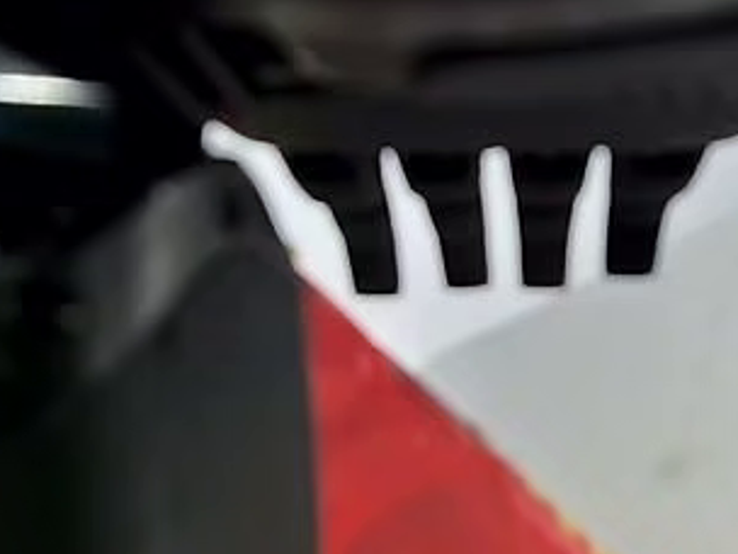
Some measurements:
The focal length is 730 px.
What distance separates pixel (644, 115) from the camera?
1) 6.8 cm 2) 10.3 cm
1) 6.8 cm
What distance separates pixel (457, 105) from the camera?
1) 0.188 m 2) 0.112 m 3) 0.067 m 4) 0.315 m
3) 0.067 m
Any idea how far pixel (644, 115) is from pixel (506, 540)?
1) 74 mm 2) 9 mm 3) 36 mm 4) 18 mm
1) 74 mm
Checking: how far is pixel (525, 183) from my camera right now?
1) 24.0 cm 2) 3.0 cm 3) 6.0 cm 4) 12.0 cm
4) 12.0 cm
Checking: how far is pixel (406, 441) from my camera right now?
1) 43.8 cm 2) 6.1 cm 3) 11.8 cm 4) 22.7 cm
3) 11.8 cm
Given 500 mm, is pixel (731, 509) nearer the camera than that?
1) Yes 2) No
1) Yes
